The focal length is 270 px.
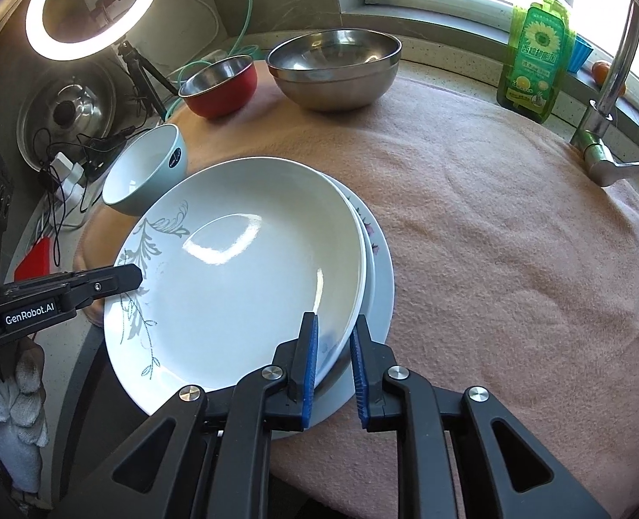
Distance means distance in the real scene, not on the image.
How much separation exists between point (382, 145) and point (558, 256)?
18.5 cm

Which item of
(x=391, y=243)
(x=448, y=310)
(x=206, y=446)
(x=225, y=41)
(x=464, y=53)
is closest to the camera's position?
(x=206, y=446)

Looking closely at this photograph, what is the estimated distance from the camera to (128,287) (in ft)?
0.498

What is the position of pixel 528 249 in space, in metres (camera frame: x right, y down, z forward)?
(0.162, -0.007, 0.160)

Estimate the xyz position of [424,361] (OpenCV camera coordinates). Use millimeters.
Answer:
(65, 64, 150)

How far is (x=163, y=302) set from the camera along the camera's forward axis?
0.552ft

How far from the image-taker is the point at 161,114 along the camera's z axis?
0.394 meters

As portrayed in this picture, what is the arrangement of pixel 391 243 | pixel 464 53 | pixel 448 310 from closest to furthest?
pixel 448 310, pixel 391 243, pixel 464 53

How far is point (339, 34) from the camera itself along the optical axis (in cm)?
24.3

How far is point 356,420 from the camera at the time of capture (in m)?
0.144

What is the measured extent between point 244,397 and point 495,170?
0.253 meters

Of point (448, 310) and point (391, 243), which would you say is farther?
point (391, 243)

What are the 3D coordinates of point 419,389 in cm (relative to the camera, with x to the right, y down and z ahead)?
(3.0, 3.9, 6.9)

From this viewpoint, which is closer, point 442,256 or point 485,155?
point 442,256

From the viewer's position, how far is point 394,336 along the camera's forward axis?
6.28 inches

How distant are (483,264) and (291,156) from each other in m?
0.192

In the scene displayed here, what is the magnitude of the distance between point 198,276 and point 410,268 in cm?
14.9

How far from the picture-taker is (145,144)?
24.2 cm

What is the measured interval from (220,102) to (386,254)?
0.273 metres

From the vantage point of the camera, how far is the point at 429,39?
0.307 metres

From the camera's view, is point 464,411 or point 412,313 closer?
point 464,411

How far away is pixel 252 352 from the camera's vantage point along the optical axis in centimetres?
14.7

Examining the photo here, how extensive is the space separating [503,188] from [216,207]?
0.792 ft
